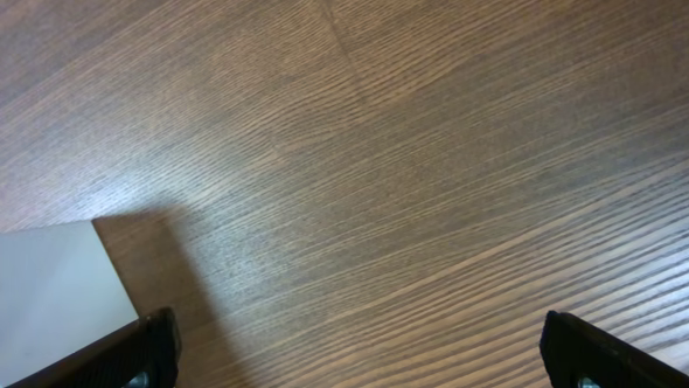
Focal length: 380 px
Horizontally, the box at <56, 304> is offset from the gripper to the left.
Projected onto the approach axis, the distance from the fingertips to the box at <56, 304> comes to 4.7 inches.
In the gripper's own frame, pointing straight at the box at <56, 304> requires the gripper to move down.
